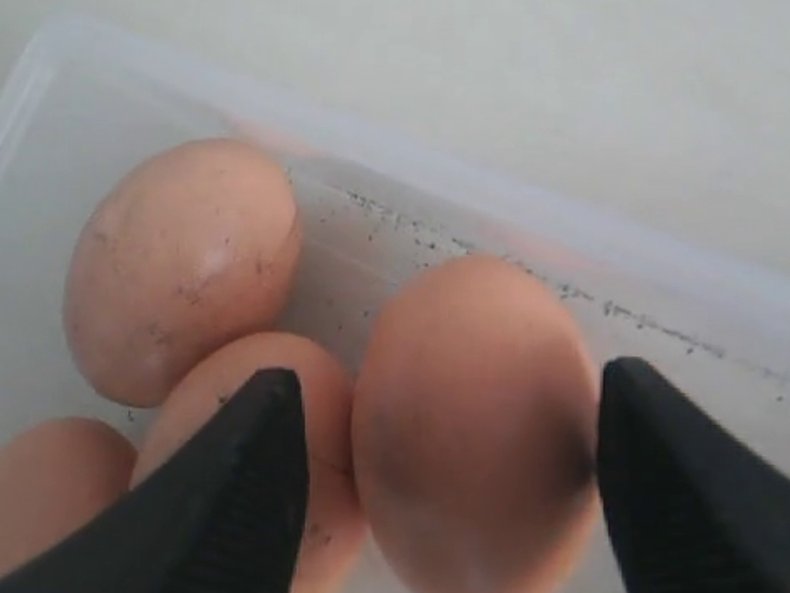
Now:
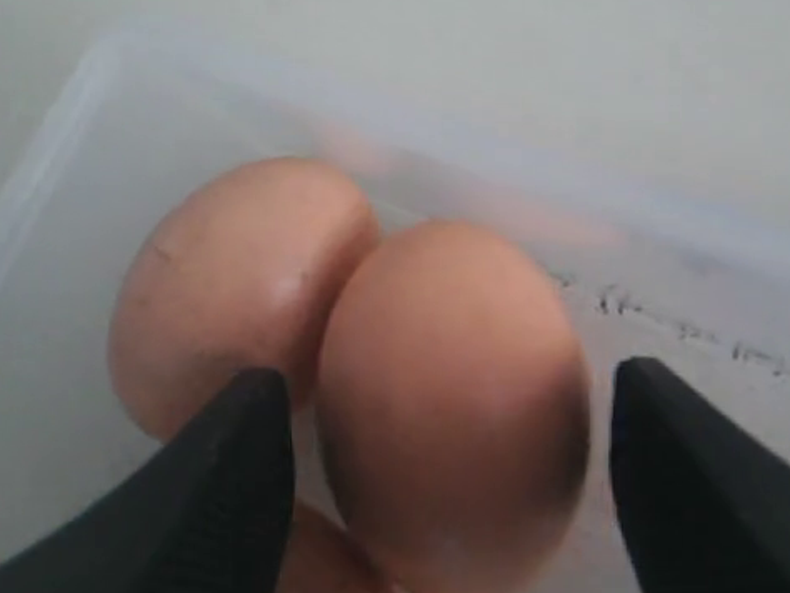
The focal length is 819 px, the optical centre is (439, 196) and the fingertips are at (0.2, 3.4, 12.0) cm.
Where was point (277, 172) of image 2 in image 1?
[209, 158]
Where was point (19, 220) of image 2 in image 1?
out of view
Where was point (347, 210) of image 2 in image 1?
[277, 193]
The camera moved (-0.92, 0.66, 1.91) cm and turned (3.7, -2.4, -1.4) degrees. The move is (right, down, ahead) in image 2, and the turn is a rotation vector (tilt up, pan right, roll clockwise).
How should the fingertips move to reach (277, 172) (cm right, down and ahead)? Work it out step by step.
In image 1: (209, 158)
Lens distortion: small
Corrected for the turn = (209, 158) rotated by (-3.7, 2.4, 1.4) degrees = (246, 206)
Shift in y = 206 - 172 = 34 px
Pixels from centre = 206 - 196 = 10 px
Depth = (focal length · move down - pixels from centre · move ahead) / shift = (819 · 0.66 - 10 · 1.91) / 34 = (540.54 - 19.1) / 34 = 521.44 / 34 = 15.3 cm
Right of the camera = (x - centre x) · depth / focal length = (277 - 439) · 15.3 / 819 = -3.0 cm
Down from the camera = (y - centre y) · depth / focal length = (172 - 196) · 15.3 / 819 = -0.4 cm
Offset = (right, down, depth) - fingertips = (-3.0, -0.4, 15.3) - (0.2, 3.4, 12.0) = (-3.2, -3.8, 3.3) cm
Would the fingertips close on that exact spot? no
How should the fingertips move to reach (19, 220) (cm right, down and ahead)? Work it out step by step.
In image 1: out of view, so can't triangulate
Depth ≈ 22.8 cm
Right of the camera = (x - centre x) · depth / focal length = (19 - 439) · 22.8 / 819 = -11.7 cm
Down from the camera = (y - centre y) · depth / focal length = (220 - 196) · 22.8 / 819 = 0.7 cm
Offset = (right, down, depth) - fingertips = (-11.7, 0.7, 22.8) - (0.2, 3.4, 12.0) = (-11.9, -2.7, 10.8) cm
Would the fingertips close on that exact spot? no
